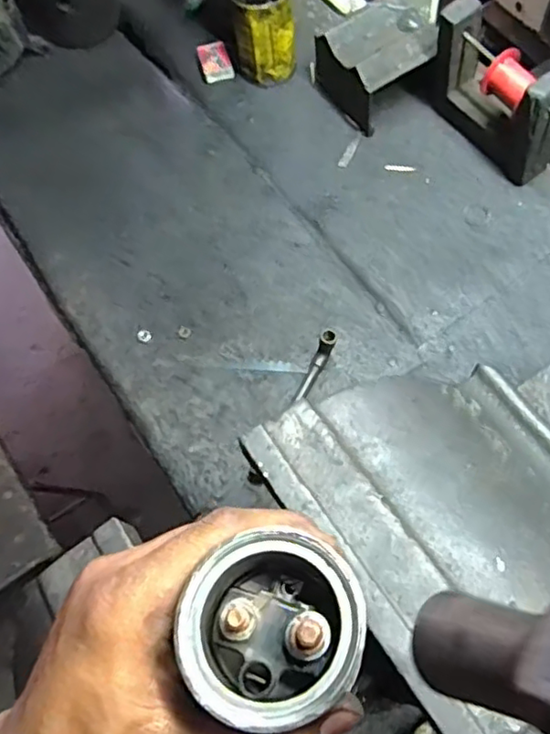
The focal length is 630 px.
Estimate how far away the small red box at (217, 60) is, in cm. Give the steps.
Edges: (210, 42), (221, 82)
Actual span ≈ 5.5 cm
Span in pixels = √((221 − 210)² + (82 − 42)²) = 41 px
Distance from the camera = focal length × actual span ÷ span in pixels = 630 × 5.5 ÷ 41 = 84.5 cm
